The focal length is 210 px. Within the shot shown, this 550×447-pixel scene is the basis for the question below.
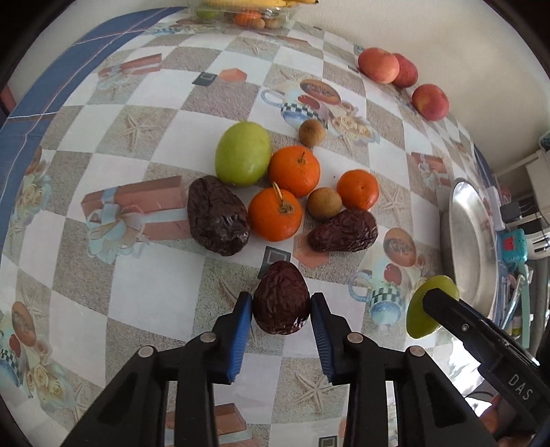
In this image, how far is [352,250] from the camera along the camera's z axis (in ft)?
0.511

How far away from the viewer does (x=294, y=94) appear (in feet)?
0.630

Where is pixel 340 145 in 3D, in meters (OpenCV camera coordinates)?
(0.063, -0.098, 0.194)

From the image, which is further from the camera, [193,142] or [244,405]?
[193,142]

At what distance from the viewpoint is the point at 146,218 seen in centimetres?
13.0

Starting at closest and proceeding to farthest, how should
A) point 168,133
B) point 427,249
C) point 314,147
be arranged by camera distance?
1. point 168,133
2. point 314,147
3. point 427,249

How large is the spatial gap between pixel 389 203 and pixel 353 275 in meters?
0.093

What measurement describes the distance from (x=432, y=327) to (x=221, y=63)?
328 mm

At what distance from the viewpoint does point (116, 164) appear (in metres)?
0.128

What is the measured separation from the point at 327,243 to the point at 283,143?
99 millimetres

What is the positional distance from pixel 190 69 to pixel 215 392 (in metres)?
0.308

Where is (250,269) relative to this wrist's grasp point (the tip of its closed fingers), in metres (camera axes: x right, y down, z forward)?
(-0.020, -0.015, 0.014)

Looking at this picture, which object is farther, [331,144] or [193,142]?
[331,144]

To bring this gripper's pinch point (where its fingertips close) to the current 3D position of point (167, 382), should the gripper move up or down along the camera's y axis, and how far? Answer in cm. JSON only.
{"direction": "down", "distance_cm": 2.3}

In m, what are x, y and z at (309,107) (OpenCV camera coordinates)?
(0.033, -0.145, 0.194)

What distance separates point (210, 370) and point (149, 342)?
0.084 metres

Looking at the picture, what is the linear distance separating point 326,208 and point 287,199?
34 millimetres

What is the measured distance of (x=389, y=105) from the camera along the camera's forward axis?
0.238m

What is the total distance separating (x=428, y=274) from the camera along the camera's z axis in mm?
199

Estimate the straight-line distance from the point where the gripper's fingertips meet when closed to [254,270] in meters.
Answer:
0.027

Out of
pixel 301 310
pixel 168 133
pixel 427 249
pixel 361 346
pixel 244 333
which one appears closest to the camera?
pixel 361 346

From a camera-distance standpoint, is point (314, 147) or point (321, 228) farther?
point (314, 147)

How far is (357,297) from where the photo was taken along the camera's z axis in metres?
0.164

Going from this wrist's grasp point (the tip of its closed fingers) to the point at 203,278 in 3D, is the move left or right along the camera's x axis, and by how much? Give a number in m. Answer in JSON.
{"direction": "left", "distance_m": 0.051}

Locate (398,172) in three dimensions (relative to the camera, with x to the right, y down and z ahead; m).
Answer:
(0.144, -0.083, 0.214)

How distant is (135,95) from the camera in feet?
0.458

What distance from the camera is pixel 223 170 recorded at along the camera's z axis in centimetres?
12.7
